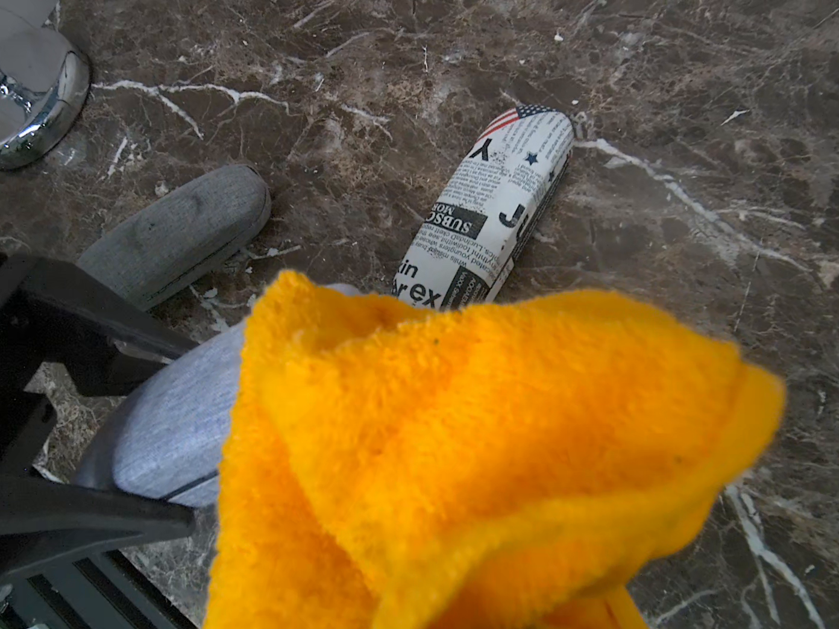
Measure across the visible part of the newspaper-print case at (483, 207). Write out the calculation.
Actual size ≈ 6.2 cm
Opposite edges: (446, 185), (531, 235)
Size in pixels = √((531 − 446)² + (235 − 185)²) = 99 px
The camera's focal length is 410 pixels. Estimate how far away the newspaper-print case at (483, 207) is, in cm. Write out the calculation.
Depth = focal length × actual size ÷ size in pixels = 410 × 6.2 ÷ 99 = 25.7 cm
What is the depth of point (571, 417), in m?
0.070
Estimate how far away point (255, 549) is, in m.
0.084
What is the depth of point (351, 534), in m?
0.071
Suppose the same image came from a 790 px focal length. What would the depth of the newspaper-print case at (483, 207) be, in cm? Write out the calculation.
Depth = focal length × actual size ÷ size in pixels = 790 × 6.2 ÷ 99 = 49.5 cm
